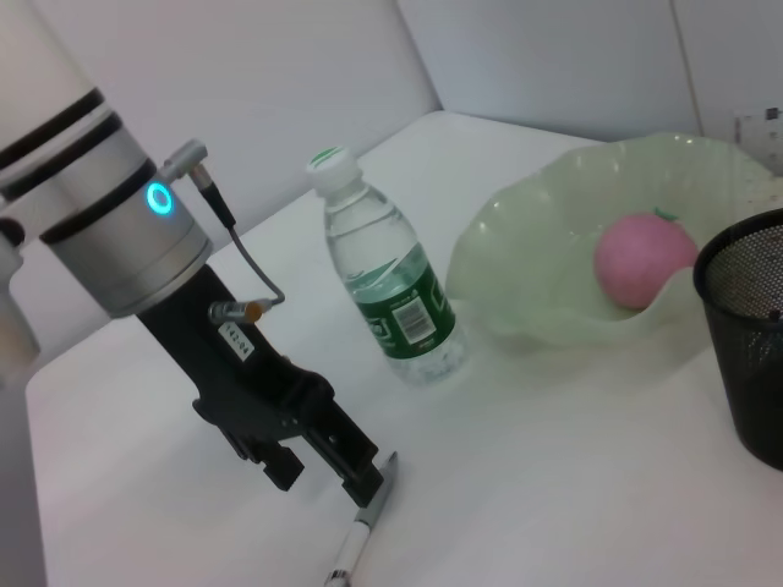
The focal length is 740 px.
Input: Width across the bottle, please.
Output: About 5.9 centimetres
Input: Next, the distance between the fruit plate at (526, 243) and the bottle at (388, 287).
Output: About 14.4 centimetres
Input: Tell me which of the bottle and the fruit plate sits nearer to the lens.
Output: The bottle
Input: How long do you think the bottle is?
Output: About 18.2 centimetres
Input: Let me know the depth of the peach.
Output: About 46.3 centimetres
